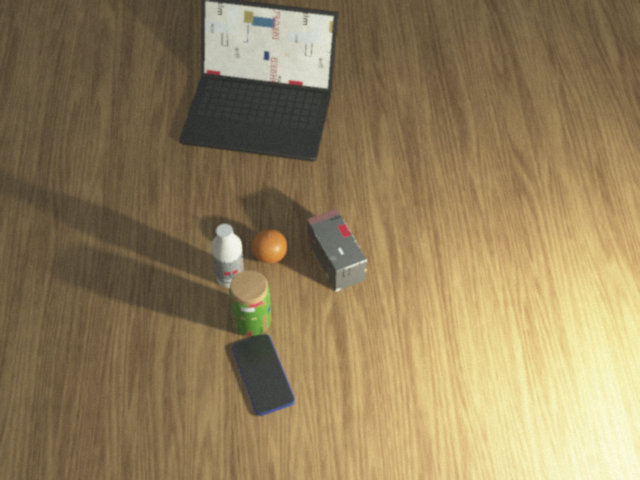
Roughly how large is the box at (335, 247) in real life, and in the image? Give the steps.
Actual size ~ 15.1 cm
Endpoints: (318, 215), (355, 283)
Size in the image = sqrt((355 - 318)**2 + (283 - 215)**2) = 77 px
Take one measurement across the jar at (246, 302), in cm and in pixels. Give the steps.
Actual size ~ 6.8 cm
Endpoints: (231, 304), (269, 301)
Size in the image = sqrt((269 - 231)**2 + (304 - 301)**2) = 38 px
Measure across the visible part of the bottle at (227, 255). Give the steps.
Actual size ~ 5.4 cm
Endpoints: (213, 257), (241, 254)
Size in the image = sqrt((241 - 213)**2 + (257 - 254)**2) = 28 px
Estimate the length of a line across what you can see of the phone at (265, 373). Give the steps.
Actual size ~ 7.5 cm
Endpoints: (244, 381), (282, 367)
Size in the image = sqrt((282 - 244)**2 + (381 - 367)**2) = 40 px
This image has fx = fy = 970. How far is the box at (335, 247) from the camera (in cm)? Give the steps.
Depth = focal length * actual size / size in the image = 970 * 15.1 / 77 = 190.2 cm
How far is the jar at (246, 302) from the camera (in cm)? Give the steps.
Depth = focal length * actual size / size in the image = 970 * 6.8 / 38 = 173.6 cm
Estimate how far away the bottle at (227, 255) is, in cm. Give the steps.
Depth = focal length * actual size / size in the image = 970 * 5.4 / 28 = 187.1 cm
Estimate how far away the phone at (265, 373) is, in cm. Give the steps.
Depth = focal length * actual size / size in the image = 970 * 7.5 / 40 = 181.9 cm
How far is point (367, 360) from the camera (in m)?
1.80
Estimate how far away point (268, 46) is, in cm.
215.5
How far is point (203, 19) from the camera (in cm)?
214.7
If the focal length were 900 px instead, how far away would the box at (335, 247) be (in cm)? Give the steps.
Depth = focal length * actual size / size in the image = 900 * 15.1 / 77 = 176.5 cm
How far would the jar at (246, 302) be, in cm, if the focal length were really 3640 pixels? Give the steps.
Depth = focal length * actual size / size in the image = 3640 * 6.8 / 38 = 651.4 cm
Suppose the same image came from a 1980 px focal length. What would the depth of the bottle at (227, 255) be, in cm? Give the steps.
Depth = focal length * actual size / size in the image = 1980 * 5.4 / 28 = 381.9 cm
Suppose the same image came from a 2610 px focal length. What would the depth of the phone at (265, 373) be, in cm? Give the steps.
Depth = focal length * actual size / size in the image = 2610 * 7.5 / 40 = 489.4 cm
